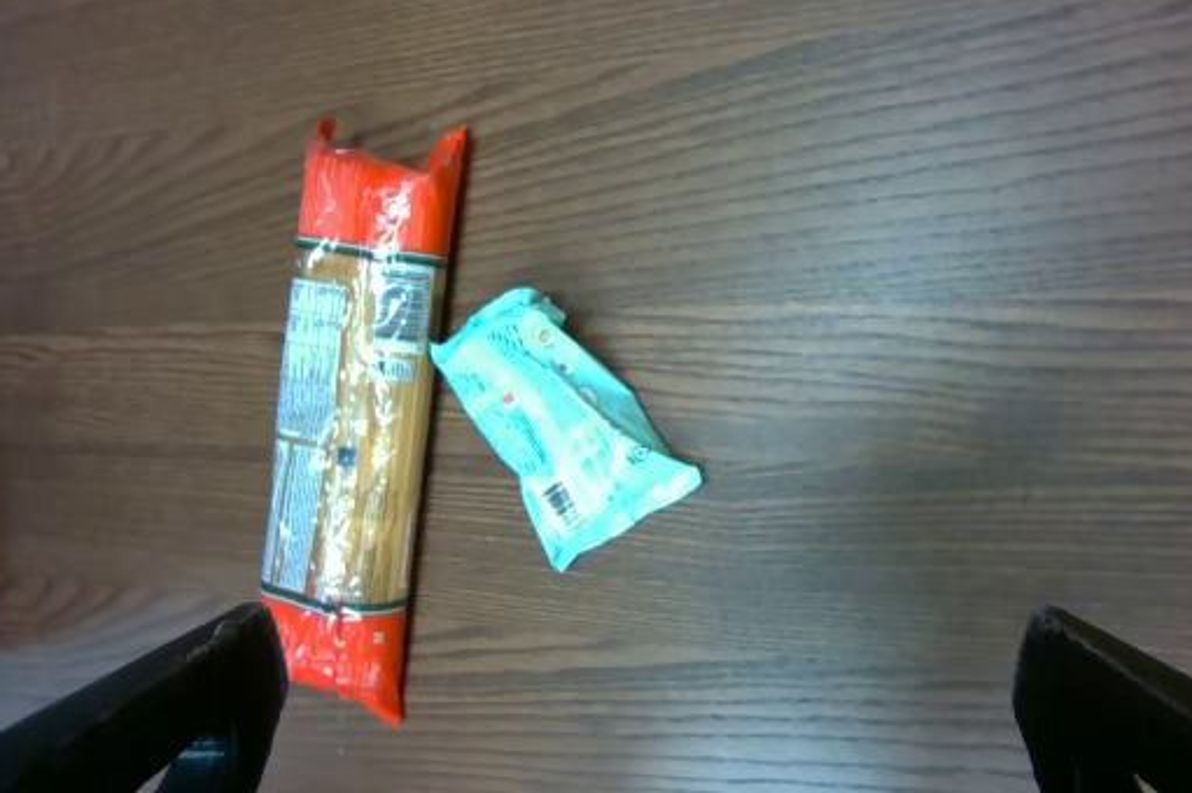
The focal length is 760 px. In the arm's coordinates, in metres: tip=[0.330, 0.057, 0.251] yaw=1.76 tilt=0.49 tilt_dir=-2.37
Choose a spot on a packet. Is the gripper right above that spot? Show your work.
Packet: at (556, 416)
Spot straight below the gripper: (813, 435)
Gap right in the picture ≈ -0.118 m
Gap up in the picture ≈ 0.007 m
Picture right, in the arm's axes = (cos(yaw), sin(yaw)) = (cos(1.76), sin(1.76)) = (-0.188, 0.982)
Picture up, in the arm's axes = (-sin(yaw), cos(yaw)) = (-0.982, -0.188)
Move = gap right * picture right + gap up * picture up = -0.118 * (-0.188, 0.982) + 0.007 * (-0.982, -0.188) = (0.015, -0.117) m
Goal = tip + move = (0.330, 0.057) + (0.015, -0.117) = (0.345, -0.060) m
Distance to move = sqrt(0.015^2 + (-0.117)^2) = 0.118 m
Lined up (within 0.02 m)? 0.118 >= 0.02, so no
